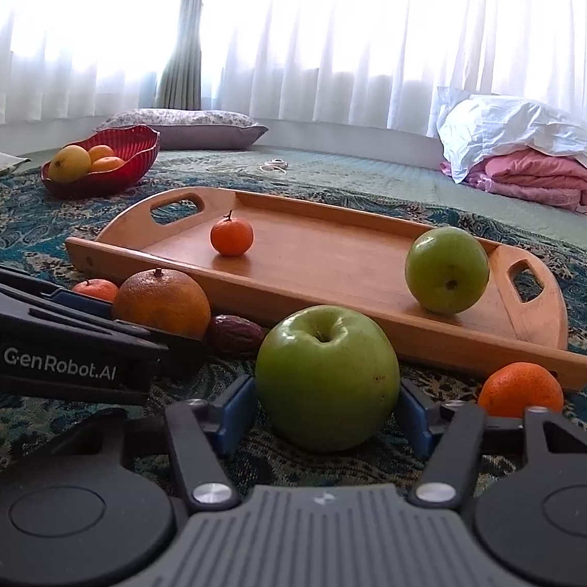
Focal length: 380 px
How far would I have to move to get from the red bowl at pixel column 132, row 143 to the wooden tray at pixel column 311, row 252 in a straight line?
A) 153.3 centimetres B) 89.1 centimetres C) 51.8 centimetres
C)

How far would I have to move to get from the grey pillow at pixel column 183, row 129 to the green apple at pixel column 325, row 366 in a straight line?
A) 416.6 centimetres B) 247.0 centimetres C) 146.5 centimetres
C)

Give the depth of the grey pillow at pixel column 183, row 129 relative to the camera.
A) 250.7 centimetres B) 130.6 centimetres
B)

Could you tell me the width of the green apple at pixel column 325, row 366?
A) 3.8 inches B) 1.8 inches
B)

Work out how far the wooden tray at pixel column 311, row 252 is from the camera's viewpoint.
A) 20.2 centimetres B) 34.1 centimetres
B)

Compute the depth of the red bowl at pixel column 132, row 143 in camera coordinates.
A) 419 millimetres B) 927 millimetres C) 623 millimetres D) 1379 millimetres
C)

